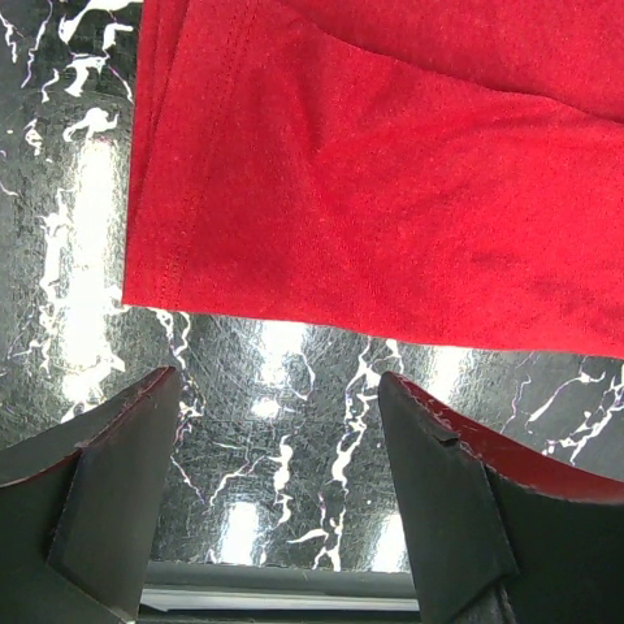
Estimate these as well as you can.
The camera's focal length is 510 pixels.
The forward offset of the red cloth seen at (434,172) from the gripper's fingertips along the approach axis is 12 centimetres.
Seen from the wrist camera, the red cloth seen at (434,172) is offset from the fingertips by 7 centimetres right.
